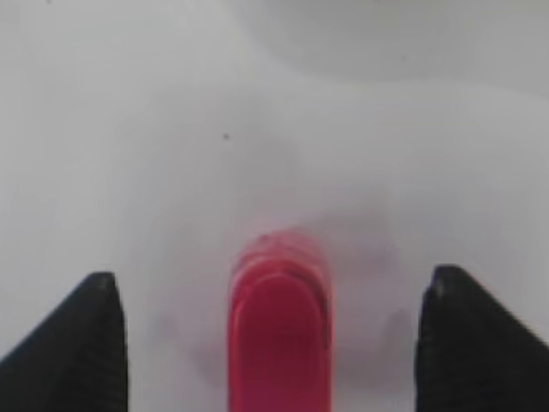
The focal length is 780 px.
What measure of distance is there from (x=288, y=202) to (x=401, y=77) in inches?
1.47

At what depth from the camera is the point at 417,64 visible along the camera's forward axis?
171mm

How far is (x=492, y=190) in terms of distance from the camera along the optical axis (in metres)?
0.172

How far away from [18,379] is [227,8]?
0.346 ft

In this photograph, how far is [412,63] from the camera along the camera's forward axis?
0.171 meters

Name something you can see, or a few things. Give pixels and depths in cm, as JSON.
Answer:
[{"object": "pink sharpener", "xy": [281, 356], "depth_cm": 14.4}]

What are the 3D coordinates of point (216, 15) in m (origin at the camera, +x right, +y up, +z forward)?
(-0.013, 0.043, 0.172)

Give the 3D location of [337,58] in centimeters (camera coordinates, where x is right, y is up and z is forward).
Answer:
(1.4, 3.3, 17.1)

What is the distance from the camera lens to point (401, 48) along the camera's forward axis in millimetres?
171

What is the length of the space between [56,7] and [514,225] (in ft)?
0.369

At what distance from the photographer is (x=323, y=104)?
17.2cm

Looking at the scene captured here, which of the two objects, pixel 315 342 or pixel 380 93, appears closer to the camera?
pixel 315 342

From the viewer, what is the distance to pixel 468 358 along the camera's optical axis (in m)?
0.096

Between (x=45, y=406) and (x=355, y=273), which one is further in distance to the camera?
(x=355, y=273)

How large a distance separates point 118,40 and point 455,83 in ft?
0.248

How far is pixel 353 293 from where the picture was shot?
17.5 centimetres

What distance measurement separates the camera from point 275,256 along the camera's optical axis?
14.6cm

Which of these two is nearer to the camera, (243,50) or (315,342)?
(315,342)
